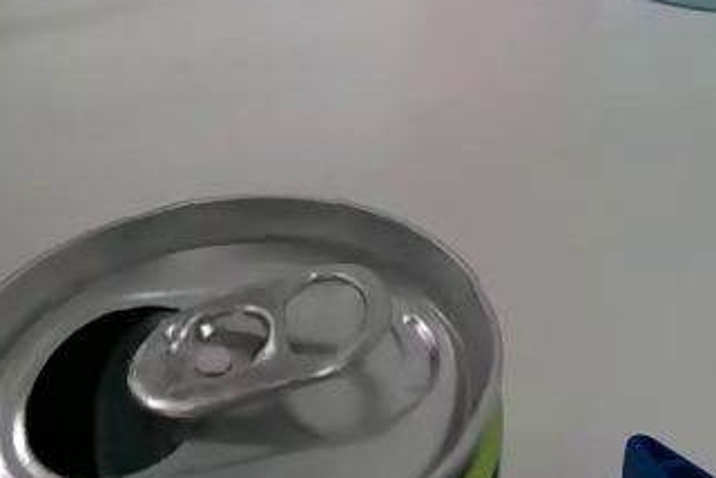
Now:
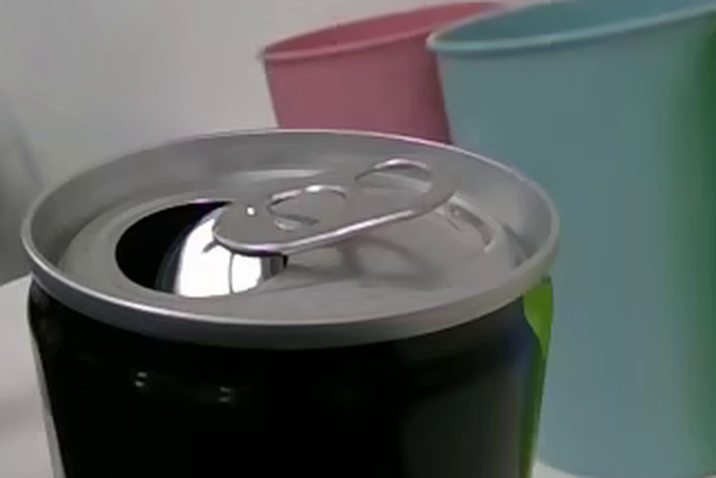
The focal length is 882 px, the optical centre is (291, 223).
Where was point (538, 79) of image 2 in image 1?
out of view
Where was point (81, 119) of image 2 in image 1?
out of view
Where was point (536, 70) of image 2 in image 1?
out of view
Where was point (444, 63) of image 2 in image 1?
out of view
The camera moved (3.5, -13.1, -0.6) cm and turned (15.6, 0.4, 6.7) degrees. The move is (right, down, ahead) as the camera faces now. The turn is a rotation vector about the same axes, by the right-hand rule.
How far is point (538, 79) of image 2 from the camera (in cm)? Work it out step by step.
Match in image 1: out of view, so can't triangulate
Estimated depth ≈ 37.4 cm
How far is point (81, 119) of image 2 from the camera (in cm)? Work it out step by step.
Match in image 1: out of view, so can't triangulate
Estimated depth ≈ 136.1 cm
